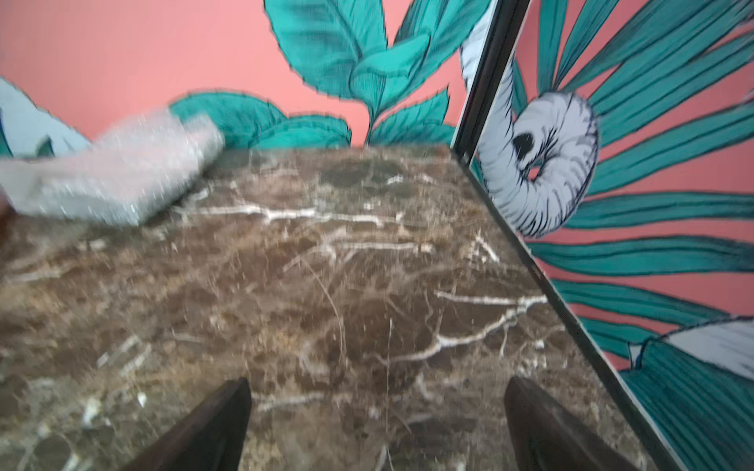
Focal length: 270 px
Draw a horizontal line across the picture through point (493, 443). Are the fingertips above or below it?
The fingertips appear above point (493, 443) in the picture.
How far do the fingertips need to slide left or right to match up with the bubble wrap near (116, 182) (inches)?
Close to 11in left.
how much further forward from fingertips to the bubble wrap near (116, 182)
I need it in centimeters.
21cm.
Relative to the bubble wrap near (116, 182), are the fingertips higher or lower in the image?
The fingertips are lower in the image.
